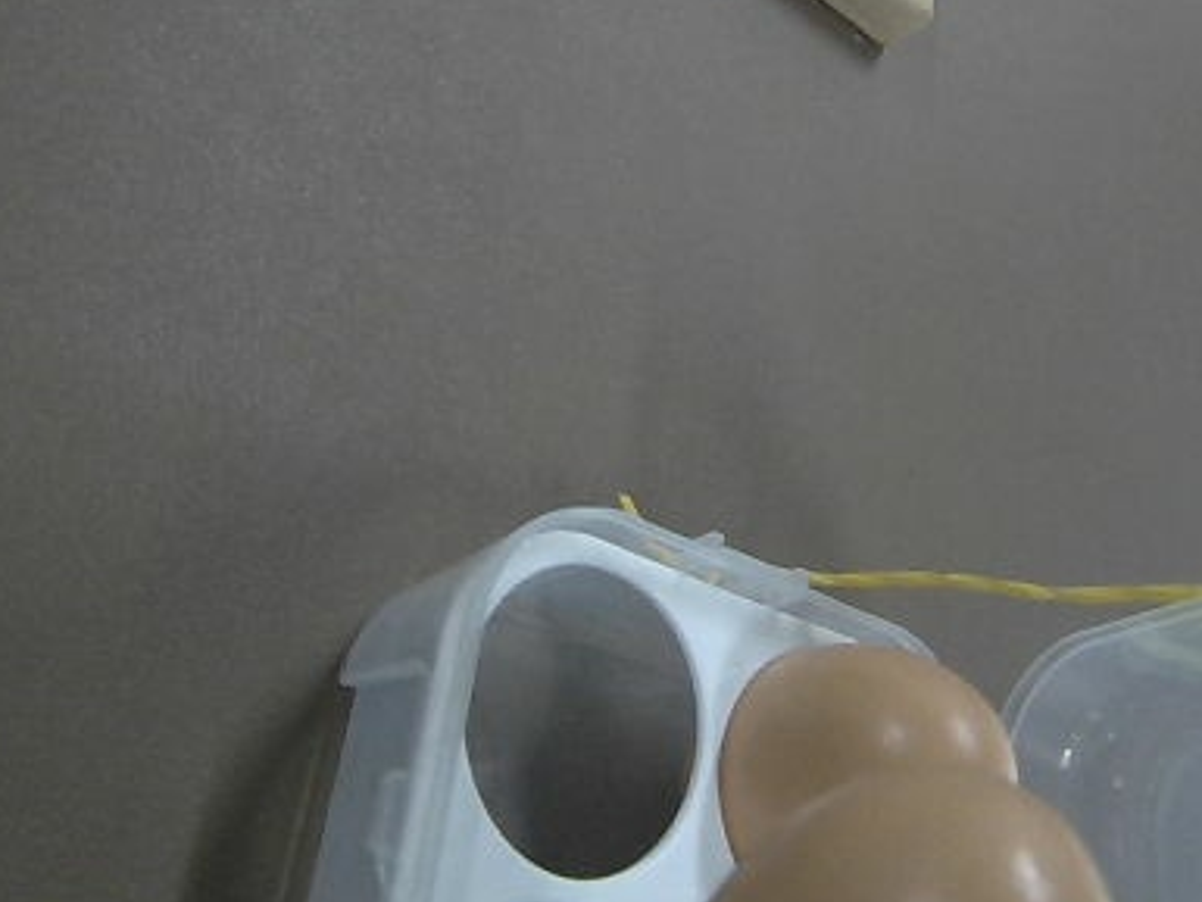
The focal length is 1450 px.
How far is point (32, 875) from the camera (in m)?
0.177
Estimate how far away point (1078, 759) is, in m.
0.246
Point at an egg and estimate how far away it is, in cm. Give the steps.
Position in the image: (838, 713)
Edges: (720, 770), (977, 693)
Span in the image = sqrt((977 - 720)^2 + (770 - 693)^2) = 268 px
Physical span ≈ 4.0 cm
Depth = focal length * physical span / span in the image = 1450 * 4.0 / 268 = 21.6 cm
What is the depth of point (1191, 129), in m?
0.491
